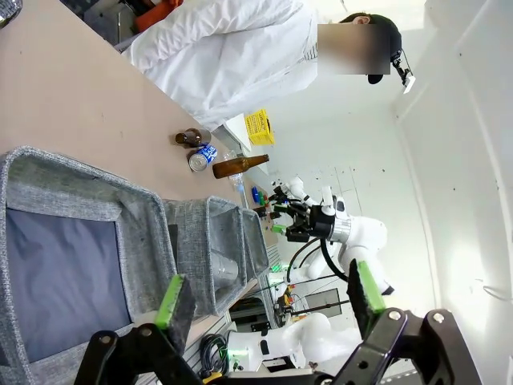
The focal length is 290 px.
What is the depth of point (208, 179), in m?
0.854
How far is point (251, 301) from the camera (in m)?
2.407
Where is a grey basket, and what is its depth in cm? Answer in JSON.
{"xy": [203, 224], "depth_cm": 48.7}
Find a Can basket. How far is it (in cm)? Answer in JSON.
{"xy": [257, 122], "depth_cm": 248.8}
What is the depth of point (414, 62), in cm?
241.6
